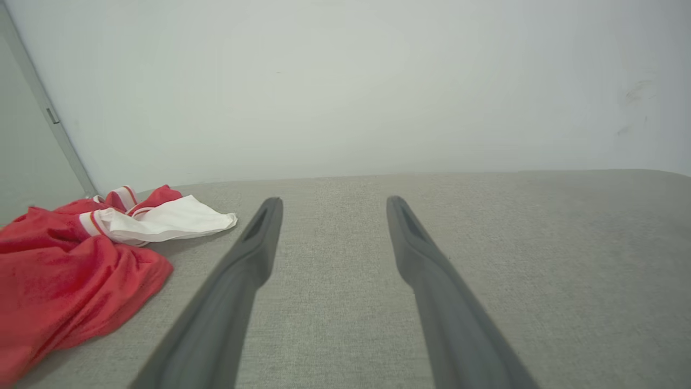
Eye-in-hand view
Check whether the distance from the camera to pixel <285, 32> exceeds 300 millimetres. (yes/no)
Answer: yes
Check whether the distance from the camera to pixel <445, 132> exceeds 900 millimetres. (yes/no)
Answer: no
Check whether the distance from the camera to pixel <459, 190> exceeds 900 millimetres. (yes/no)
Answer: no
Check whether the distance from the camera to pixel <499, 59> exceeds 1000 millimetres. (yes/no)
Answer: no
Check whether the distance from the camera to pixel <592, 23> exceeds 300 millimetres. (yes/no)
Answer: yes
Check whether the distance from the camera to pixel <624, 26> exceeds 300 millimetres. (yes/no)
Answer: yes
